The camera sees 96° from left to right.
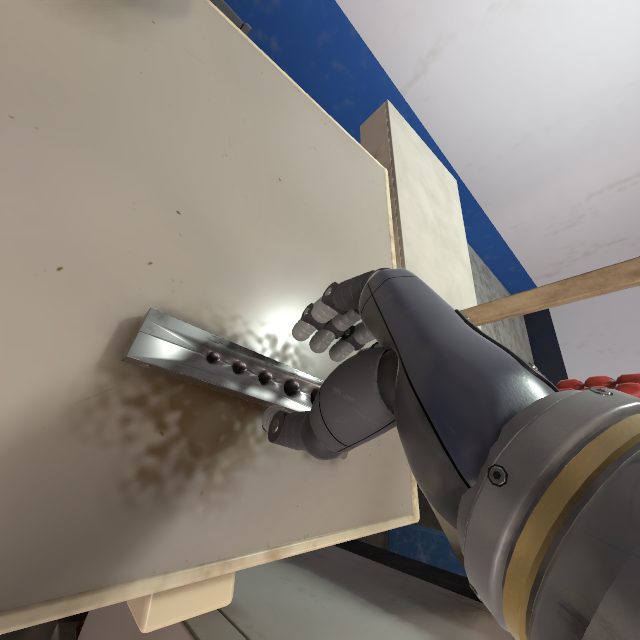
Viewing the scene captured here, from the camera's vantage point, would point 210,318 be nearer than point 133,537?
No

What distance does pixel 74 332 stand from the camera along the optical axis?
161mm

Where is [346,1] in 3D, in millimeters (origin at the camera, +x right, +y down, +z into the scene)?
(96, -1160, 1050)

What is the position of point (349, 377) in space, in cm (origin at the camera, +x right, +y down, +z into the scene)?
(1.0, 2.0, 10.2)

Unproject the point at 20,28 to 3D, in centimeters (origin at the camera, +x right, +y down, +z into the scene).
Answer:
(-19.3, -18.8, 18.6)

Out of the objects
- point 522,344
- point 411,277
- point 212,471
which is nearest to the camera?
point 411,277

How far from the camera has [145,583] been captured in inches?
5.92

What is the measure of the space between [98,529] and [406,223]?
62.0 cm

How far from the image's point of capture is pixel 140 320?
0.184 meters

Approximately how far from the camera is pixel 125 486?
0.515ft

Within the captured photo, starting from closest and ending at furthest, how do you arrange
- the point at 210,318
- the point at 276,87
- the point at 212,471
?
1. the point at 212,471
2. the point at 210,318
3. the point at 276,87

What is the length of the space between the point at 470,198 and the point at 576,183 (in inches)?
19.31

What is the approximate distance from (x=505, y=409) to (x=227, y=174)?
0.283m

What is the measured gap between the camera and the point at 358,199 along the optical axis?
16.28 inches

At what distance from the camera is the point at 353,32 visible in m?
1.119

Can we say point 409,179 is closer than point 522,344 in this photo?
Yes

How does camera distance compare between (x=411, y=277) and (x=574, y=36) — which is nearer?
(x=411, y=277)

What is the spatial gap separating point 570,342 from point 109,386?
106.86 inches

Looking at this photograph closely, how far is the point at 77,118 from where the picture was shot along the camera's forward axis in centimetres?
19.3

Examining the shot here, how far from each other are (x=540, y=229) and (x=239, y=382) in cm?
217.5

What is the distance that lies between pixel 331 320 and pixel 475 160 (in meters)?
1.687

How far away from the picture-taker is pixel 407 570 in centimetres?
84.5

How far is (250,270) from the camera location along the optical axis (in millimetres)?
253
